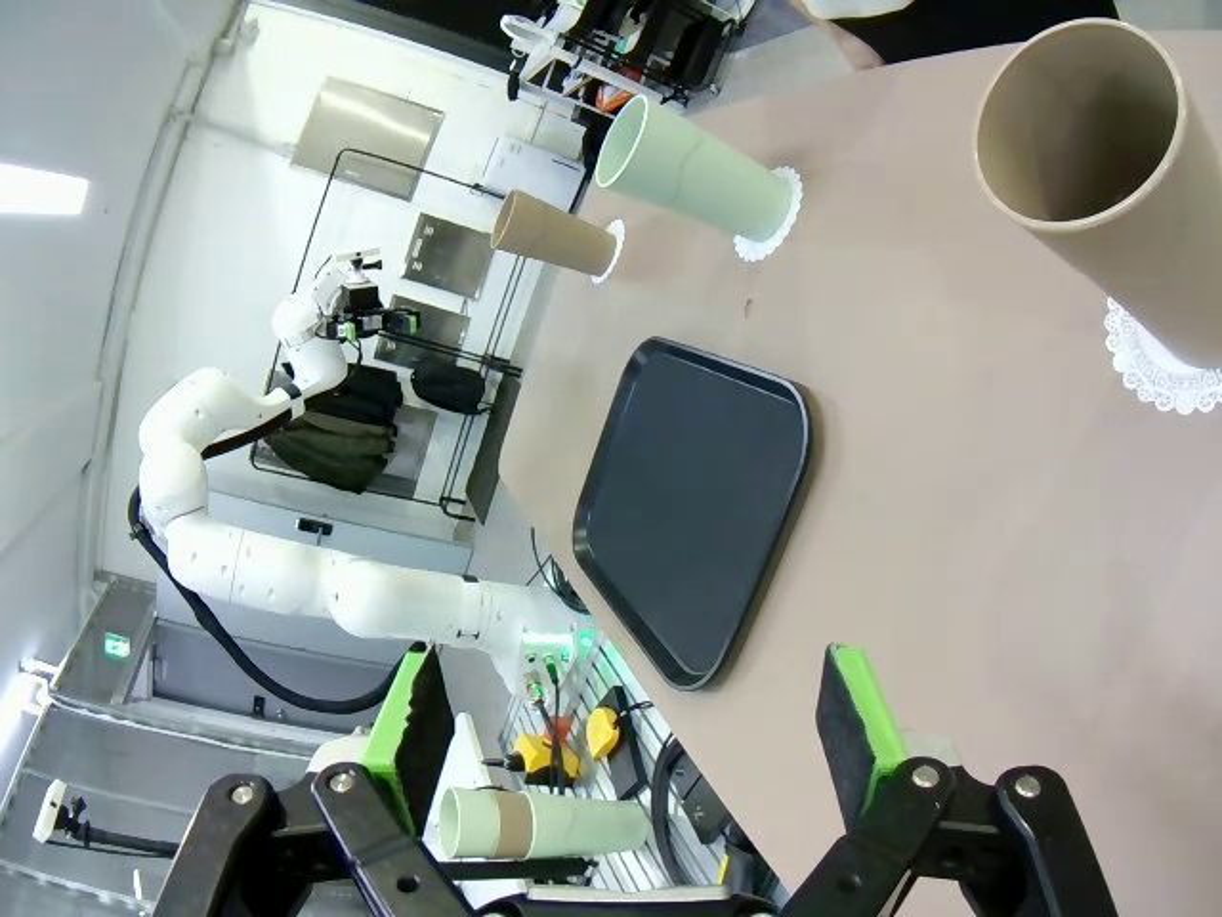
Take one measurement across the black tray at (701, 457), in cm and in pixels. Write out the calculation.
Actual span ≈ 26.5 cm
Edges: (638, 640), (735, 363)
Span in the image = √((735 - 638)² + (640 - 363)²) = 293 px
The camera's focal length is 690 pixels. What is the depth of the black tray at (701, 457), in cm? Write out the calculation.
Depth = focal length · actual span / span in the image = 690 · 26.5 / 293 = 62.4 cm
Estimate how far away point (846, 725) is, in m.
0.116
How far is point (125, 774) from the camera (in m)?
2.650
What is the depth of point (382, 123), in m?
3.702
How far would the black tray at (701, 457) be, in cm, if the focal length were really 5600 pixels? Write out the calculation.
Depth = focal length · actual span / span in the image = 5600 · 26.5 / 293 = 506.5 cm
